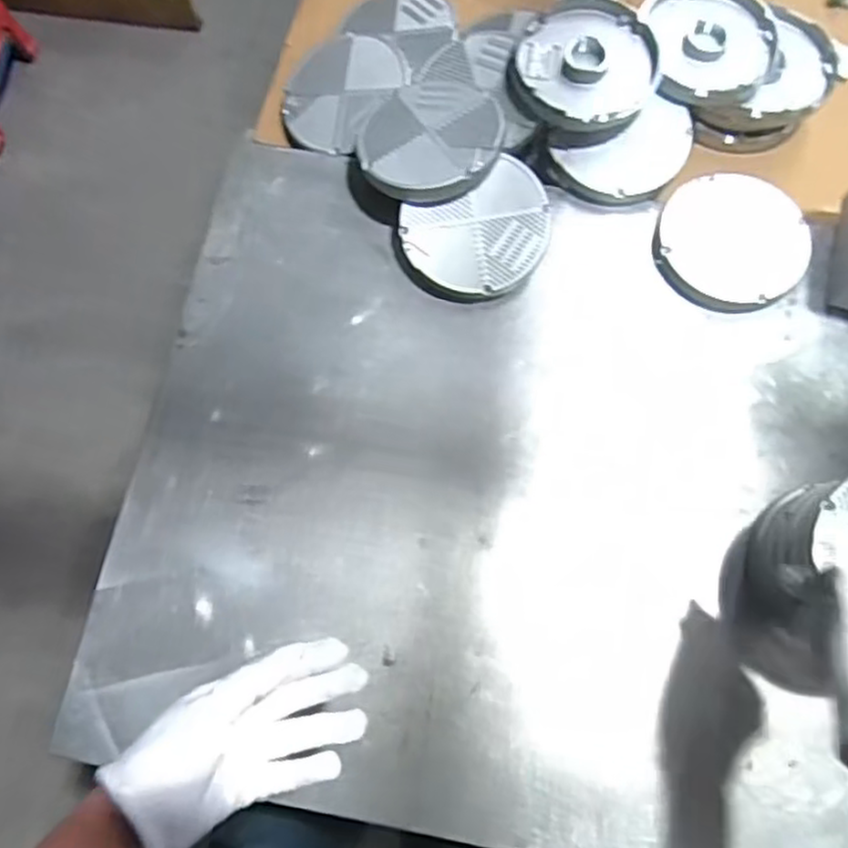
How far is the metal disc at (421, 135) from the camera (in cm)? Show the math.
Endpoints: (356, 143), (502, 143)
Real size ≈ 14.2 cm
Apparent size = 502 − 356 = 146 px
Focal length ≈ 730 px
Depth = focal length × real size / apparent size = 730 × 14.2 / 146 = 71.0 cm
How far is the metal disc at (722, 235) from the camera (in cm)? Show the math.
Endpoints: (652, 243), (811, 243)
Real size ≈ 15.5 cm
Apparent size = 811 − 652 = 159 px
Depth = focal length × real size / apparent size = 730 × 15.5 / 159 = 71.2 cm
